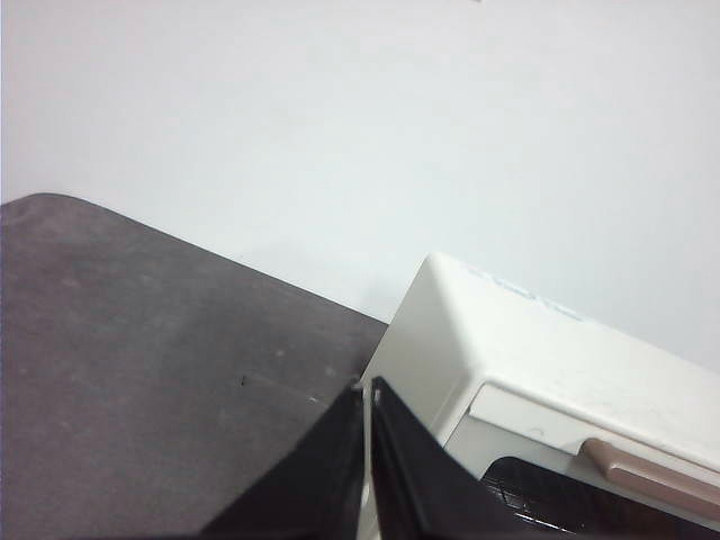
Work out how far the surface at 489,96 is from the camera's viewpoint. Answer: Roughly 0.659 m.
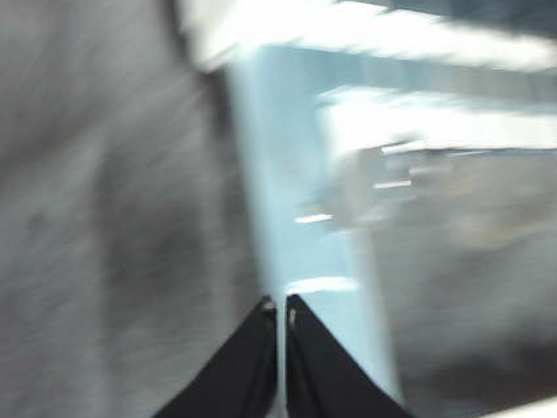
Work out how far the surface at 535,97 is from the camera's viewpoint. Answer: Roughly 0.299 m.
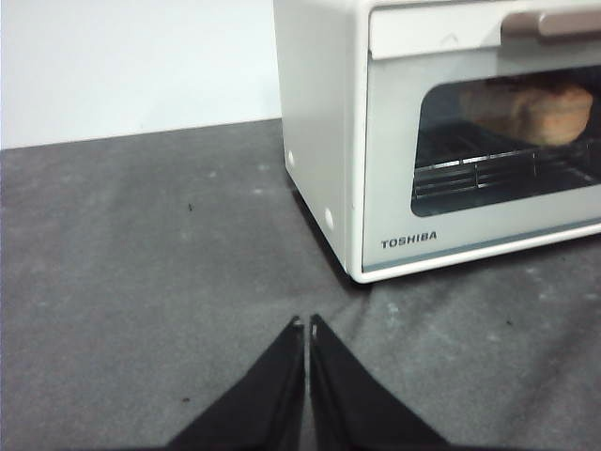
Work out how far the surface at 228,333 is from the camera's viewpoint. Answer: Roughly 0.297 m.
